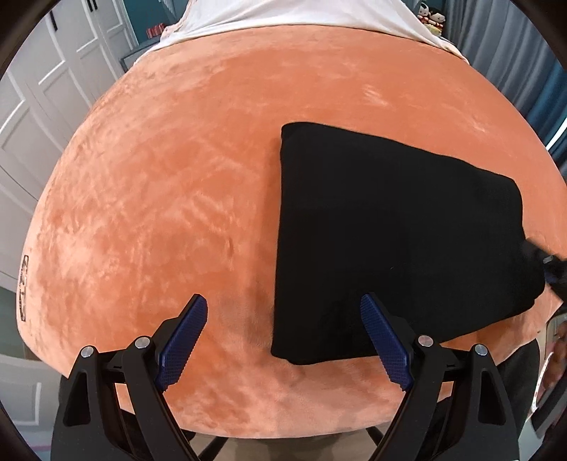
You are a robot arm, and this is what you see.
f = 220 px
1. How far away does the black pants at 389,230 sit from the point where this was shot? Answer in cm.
about 18.4 cm
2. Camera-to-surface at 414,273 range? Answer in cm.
about 17.0 cm
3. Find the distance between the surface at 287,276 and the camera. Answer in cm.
about 18.2 cm
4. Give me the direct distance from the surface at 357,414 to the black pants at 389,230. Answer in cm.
about 17.0 cm
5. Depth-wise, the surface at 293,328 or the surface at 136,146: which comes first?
the surface at 293,328
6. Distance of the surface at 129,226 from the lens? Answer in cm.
about 21.6 cm
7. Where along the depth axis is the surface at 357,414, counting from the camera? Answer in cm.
about 13.7 cm
